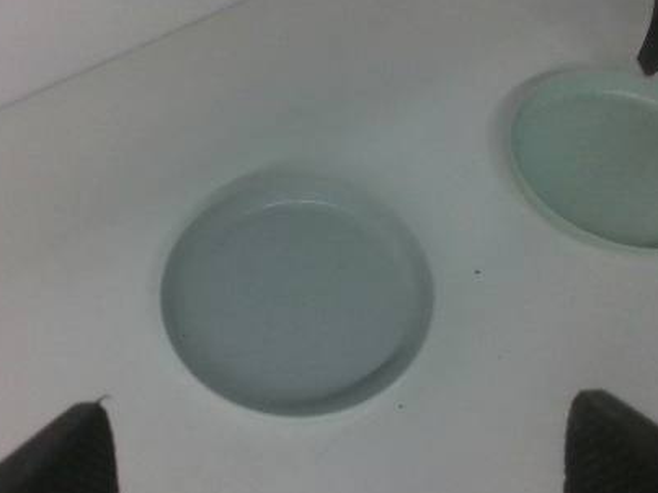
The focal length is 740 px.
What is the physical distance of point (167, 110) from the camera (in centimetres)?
62.3

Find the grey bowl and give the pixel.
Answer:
[296, 288]

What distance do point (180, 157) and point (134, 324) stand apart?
0.504 ft

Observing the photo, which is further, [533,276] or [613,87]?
[613,87]

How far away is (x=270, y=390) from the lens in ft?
1.566

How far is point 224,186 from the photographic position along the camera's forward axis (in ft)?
1.905

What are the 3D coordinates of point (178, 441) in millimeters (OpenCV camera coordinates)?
(-95, 123, 462)

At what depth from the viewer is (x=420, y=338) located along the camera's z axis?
49.1cm

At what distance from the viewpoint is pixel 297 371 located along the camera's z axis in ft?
1.596

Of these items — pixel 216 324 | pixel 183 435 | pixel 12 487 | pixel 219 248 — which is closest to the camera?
pixel 12 487

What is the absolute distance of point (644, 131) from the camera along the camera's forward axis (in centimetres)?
62.9

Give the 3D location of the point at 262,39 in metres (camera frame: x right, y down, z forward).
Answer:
(-0.061, -0.187, 0.675)

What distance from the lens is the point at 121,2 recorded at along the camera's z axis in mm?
618

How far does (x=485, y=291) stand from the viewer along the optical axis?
0.535m

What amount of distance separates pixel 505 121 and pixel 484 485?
12.30 inches

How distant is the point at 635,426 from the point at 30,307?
48.0 centimetres

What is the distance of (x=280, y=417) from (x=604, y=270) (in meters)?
0.266

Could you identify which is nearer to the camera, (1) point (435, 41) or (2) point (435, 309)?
(2) point (435, 309)
